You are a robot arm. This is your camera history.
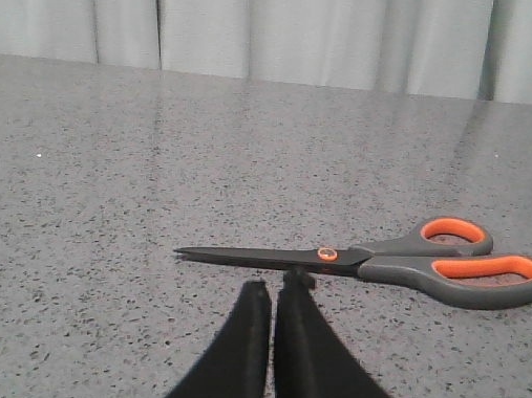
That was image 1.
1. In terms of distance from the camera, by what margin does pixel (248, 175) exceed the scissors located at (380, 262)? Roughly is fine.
Approx. 10 centimeters.
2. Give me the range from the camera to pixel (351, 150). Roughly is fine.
Approx. 45 centimeters.
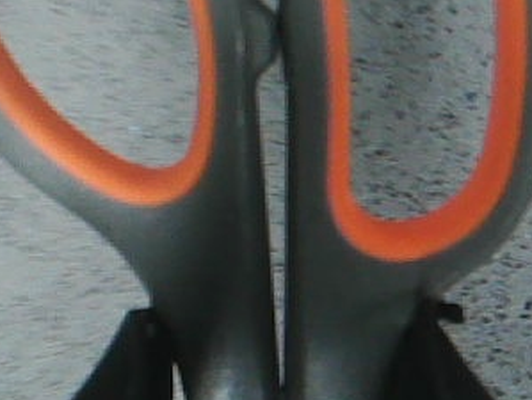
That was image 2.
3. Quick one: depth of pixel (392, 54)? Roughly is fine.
Approx. 25 centimeters.
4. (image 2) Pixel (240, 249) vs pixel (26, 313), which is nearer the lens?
Pixel (240, 249).
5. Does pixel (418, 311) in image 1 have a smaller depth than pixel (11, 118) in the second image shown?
Nope.
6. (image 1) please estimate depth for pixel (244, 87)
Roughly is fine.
Approx. 58 centimeters.
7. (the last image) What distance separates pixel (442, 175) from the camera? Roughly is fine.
Approx. 25 centimeters.
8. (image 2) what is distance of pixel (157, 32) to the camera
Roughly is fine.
Approx. 28 centimeters.
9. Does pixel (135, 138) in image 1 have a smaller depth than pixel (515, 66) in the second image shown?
Nope.
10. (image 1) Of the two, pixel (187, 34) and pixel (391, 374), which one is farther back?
Pixel (187, 34).
